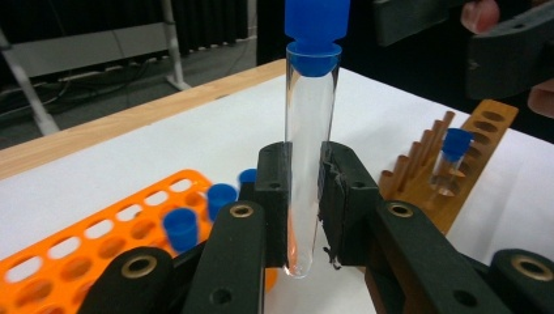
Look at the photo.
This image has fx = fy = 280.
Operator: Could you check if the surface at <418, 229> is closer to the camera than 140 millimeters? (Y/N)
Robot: Y.
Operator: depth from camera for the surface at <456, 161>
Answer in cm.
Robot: 19.2 centimeters.
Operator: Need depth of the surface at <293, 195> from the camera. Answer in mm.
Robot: 86 millimeters.
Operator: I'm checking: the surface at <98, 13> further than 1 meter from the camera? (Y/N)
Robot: Y.
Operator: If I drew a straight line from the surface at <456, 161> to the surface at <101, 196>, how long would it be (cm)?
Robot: 32.1 centimeters.
